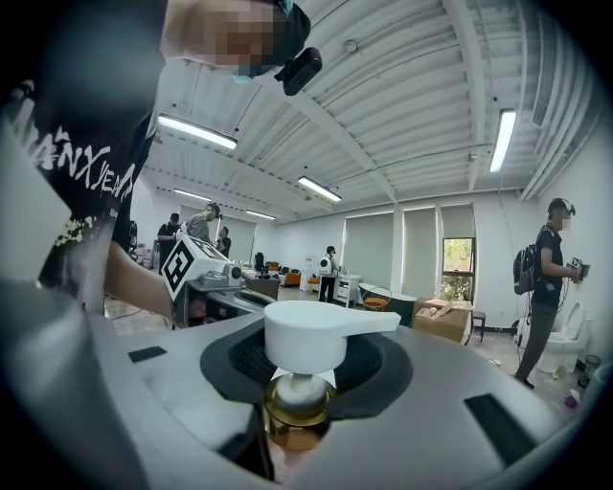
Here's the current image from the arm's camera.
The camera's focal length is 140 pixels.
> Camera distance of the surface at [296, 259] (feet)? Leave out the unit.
19
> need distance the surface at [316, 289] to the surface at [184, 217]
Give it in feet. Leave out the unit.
19
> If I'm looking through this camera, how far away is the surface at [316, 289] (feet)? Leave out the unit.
16
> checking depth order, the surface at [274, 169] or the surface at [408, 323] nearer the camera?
surface at [408, 323]
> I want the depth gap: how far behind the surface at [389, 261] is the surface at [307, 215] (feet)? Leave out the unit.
6
